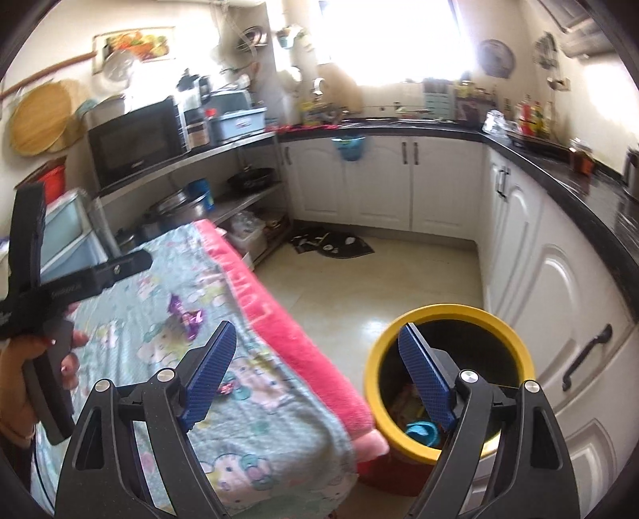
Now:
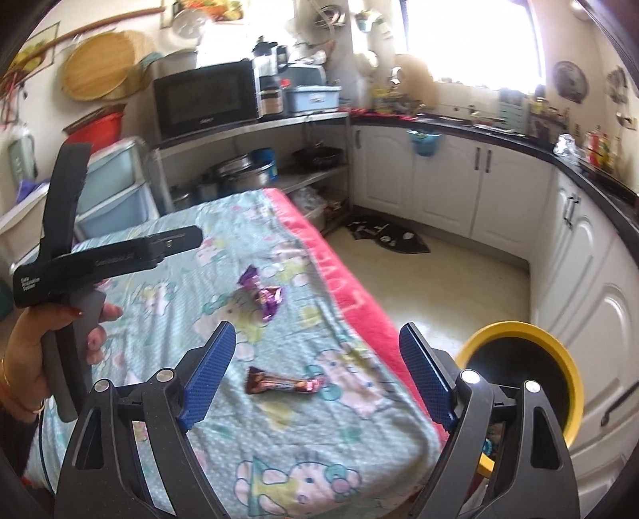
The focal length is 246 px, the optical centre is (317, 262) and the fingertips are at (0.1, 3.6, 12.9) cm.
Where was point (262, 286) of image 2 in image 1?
[185, 311]
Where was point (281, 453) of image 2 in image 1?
[206, 447]
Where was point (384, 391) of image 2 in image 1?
[286, 387]
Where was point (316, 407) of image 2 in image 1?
[231, 406]
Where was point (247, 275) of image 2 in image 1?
[172, 304]
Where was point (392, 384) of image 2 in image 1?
[292, 380]
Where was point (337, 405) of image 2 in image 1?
[247, 403]
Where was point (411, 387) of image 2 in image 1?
[311, 382]
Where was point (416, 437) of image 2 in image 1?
[318, 427]
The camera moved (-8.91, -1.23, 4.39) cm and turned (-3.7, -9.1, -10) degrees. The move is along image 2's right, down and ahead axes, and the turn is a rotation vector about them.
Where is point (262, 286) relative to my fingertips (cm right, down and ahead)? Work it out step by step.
In image 1: (185, 311)
Lens distortion: too large to triangulate
Depth by eye ≈ 34.6 cm
Right of the camera = (x − centre x) × depth / focal length = (262 − 317) × 34.6 / 246 = -7.7 cm
Down from the camera = (y − centre y) × depth / focal length = (286 − 262) × 34.6 / 246 = 3.4 cm
From the fingertips = (right, down, depth) − fingertips = (-7.7, 3.4, 34.6) − (0.1, 3.6, 12.9) = (-7.8, -0.2, 21.7) cm
Between the fingers? no
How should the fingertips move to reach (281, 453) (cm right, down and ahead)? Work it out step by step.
In image 1: (206, 447)
Lens distortion: too large to triangulate
Depth by eye ≈ 18.1 cm
Right of the camera ≈ -3.4 cm
Down from the camera ≈ 18.4 cm
From the fingertips = (right, down, depth) − fingertips = (-3.4, 18.4, 18.1) − (0.1, 3.6, 12.9) = (-3.5, 14.8, 5.2) cm
Between the fingers? no
